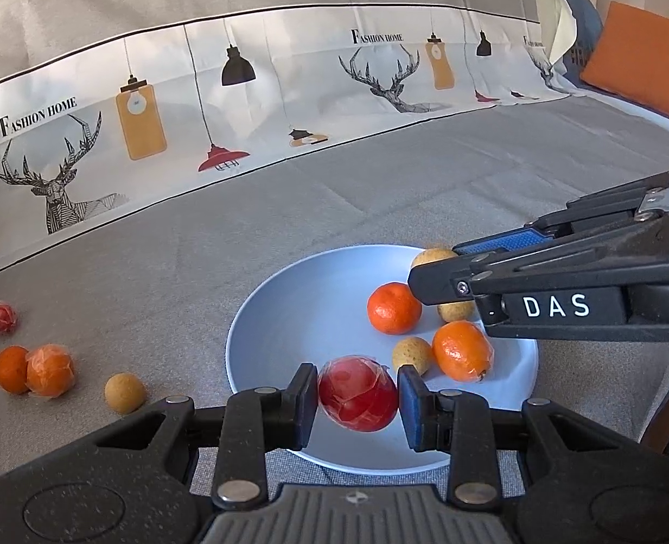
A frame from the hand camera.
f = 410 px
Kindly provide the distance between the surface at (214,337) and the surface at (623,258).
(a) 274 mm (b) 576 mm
(a) 274 mm
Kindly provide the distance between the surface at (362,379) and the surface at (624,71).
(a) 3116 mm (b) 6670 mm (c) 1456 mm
(c) 1456 mm
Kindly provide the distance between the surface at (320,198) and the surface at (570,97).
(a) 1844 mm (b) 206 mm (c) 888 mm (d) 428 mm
(c) 888 mm
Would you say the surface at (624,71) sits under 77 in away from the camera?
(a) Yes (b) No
(a) Yes
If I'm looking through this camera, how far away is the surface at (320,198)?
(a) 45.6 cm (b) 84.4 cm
(a) 45.6 cm
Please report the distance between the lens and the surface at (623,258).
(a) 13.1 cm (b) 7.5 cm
(b) 7.5 cm
